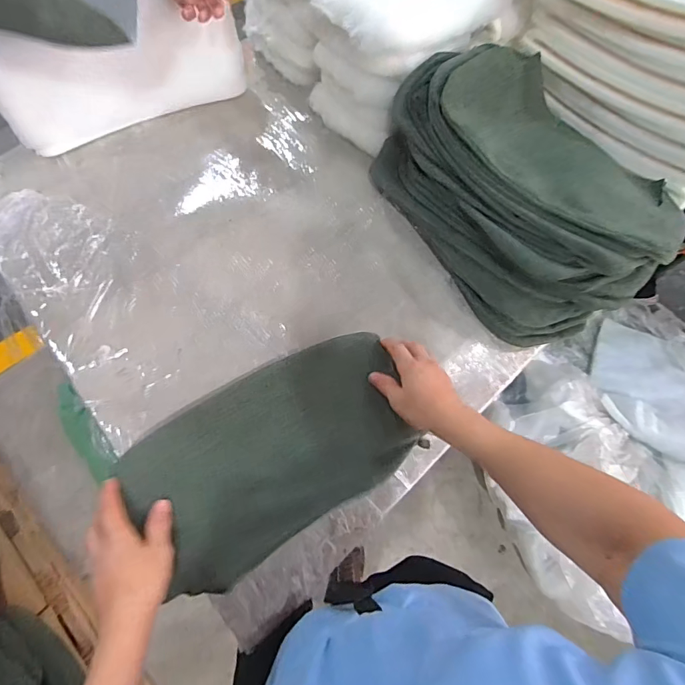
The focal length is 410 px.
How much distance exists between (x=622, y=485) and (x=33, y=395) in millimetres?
1712

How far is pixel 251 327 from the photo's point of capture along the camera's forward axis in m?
0.719

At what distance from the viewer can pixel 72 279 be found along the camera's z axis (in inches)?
28.53

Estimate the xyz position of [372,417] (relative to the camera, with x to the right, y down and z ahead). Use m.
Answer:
(0.043, 0.107, 0.612)

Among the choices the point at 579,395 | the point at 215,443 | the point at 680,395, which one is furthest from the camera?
the point at 680,395

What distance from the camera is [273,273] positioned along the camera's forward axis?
770mm

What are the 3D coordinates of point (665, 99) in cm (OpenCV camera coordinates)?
(59.6, -45.1, 73.9)

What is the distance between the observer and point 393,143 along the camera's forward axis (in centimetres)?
77.7

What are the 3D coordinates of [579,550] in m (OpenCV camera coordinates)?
(0.224, 0.196, 0.408)

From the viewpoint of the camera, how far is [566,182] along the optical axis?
632mm

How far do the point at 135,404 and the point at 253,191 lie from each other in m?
0.467

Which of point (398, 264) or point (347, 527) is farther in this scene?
point (398, 264)

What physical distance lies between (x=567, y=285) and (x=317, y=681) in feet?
2.005

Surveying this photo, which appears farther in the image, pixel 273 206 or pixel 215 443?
pixel 273 206

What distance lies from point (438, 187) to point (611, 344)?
1.168 meters

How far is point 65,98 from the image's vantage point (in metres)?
0.752

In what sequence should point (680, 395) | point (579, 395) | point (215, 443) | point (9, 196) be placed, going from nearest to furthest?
point (215, 443) < point (9, 196) < point (579, 395) < point (680, 395)

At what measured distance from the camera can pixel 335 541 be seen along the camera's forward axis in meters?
0.612

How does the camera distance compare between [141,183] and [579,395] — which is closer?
[141,183]

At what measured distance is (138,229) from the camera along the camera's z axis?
2.522 ft

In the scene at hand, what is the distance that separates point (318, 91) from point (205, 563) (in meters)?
0.861

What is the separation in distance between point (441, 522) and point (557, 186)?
107.4cm

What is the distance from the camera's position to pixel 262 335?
0.714 metres
